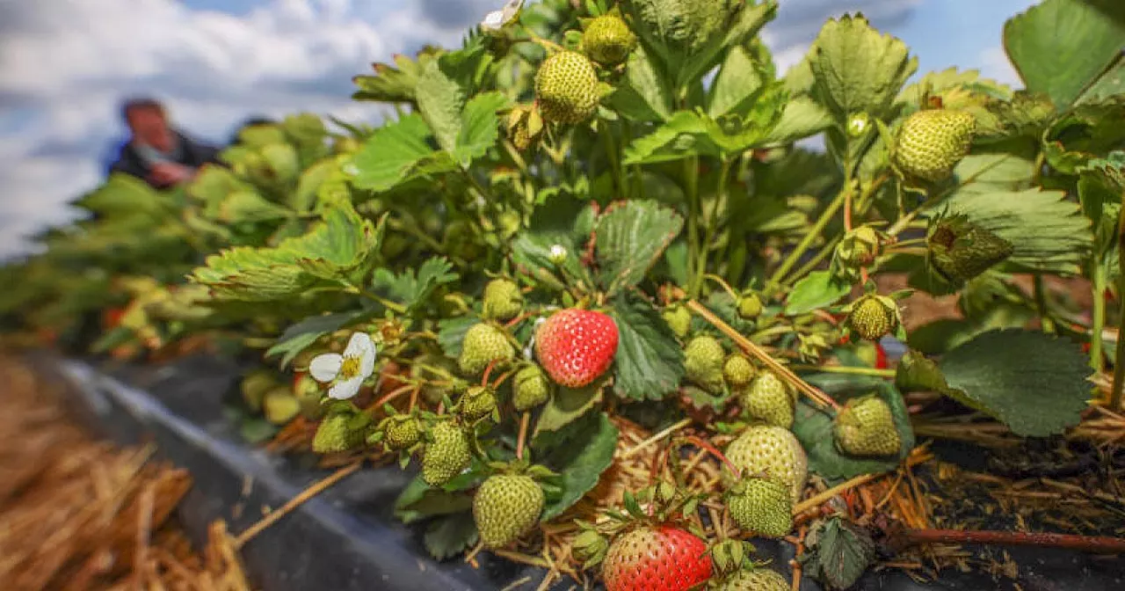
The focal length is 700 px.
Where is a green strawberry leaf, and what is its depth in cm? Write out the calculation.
Pixel: (296, 260)
Edge pixels: (192, 280), (381, 237)
Span in the image = √((381 - 192)² + (280 - 237)²) = 194 px
Real span ≈ 7.5 cm
Distance from the camera = focal length × real span / span in the image = 700 × 7.5 / 194 = 27.1 cm
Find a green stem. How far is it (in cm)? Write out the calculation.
Pixel: (692, 212)
Edge pixels: (692, 156), (693, 296)
Span in the image = √((693 - 692)² + (296 - 156)²) = 140 px
Real span ≈ 5.9 cm
Distance from the camera = focal length × real span / span in the image = 700 × 5.9 / 140 = 29.5 cm
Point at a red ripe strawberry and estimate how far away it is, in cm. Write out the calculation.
Pixel: (577, 346)
Edge pixels: (540, 362), (617, 326)
Span in the image = √((617 - 540)² + (362 - 326)²) = 85 px
Real span ≈ 2.9 cm
Distance from the camera = focal length × real span / span in the image = 700 × 2.9 / 85 = 23.9 cm
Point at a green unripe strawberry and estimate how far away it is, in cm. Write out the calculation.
Pixel: (964, 249)
Edge pixels: (927, 244), (1011, 253)
Span in the image = √((1011 - 927)² + (253 - 244)²) = 84 px
Real span ≈ 2.7 cm
Distance from the camera = focal length × real span / span in the image = 700 × 2.7 / 84 = 22.5 cm
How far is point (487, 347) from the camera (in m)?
0.249
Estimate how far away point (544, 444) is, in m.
0.258
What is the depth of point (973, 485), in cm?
25.3
